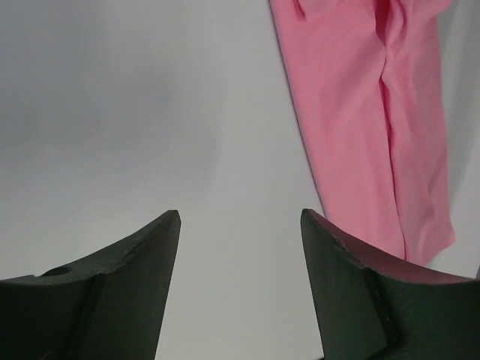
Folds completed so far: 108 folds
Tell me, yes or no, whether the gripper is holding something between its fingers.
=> No, nothing is held.
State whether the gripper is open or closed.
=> The gripper is open.
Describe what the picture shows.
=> A piece of pink fabric lies folded on a plain pale grey surface, with two dark gripper fingers reaching in from the bottom of the view.
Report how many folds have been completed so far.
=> So far, 108 folds have been completed.
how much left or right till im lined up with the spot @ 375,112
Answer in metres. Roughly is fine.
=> I need to move sideways to line up with the spot @ 375,112, and the move is 0.15 meters to the right.
